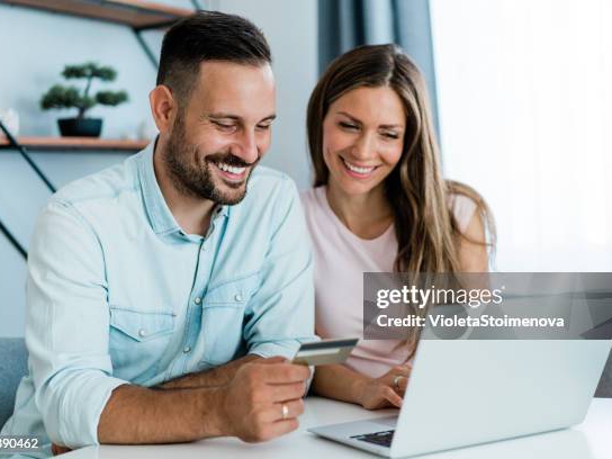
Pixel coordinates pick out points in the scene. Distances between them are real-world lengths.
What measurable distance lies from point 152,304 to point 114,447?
312mm

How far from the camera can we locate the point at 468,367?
3.37 ft

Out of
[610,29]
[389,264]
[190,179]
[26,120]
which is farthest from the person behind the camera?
[26,120]

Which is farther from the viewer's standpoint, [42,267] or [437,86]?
[437,86]

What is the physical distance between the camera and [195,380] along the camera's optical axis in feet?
4.53

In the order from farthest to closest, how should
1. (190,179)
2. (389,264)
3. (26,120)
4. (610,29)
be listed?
(26,120)
(610,29)
(389,264)
(190,179)

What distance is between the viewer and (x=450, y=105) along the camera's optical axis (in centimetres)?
254

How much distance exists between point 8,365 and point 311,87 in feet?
5.82

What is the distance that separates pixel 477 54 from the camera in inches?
97.0

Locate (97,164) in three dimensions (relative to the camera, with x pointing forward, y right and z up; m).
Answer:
(3.09, -0.76, 0.23)

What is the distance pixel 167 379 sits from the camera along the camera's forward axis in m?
1.45

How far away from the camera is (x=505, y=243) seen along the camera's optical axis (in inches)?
96.1

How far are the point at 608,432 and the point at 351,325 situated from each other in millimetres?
669

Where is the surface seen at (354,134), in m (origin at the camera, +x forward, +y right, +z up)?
(1.79, 0.10, 0.20)

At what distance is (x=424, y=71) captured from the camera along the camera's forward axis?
8.25ft

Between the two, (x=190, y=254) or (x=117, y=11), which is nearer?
(x=190, y=254)

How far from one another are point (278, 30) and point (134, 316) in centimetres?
194

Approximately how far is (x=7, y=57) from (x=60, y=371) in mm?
1810

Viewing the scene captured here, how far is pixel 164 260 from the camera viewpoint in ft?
4.69

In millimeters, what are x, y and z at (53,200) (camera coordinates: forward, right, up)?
(1354, -402, 46)

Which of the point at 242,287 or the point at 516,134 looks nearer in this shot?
the point at 242,287

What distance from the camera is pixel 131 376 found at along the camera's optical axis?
1.45 m

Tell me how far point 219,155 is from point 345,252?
50cm
